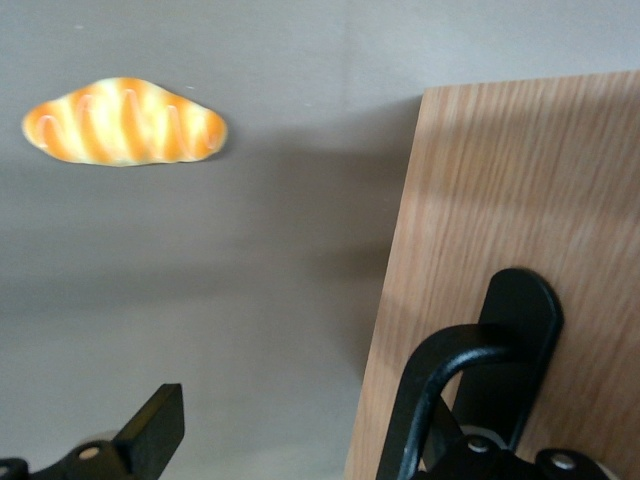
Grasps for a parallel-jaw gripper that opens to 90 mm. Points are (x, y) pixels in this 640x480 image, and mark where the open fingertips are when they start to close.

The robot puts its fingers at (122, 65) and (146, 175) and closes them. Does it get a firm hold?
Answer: Yes

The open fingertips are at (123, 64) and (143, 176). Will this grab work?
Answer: Yes

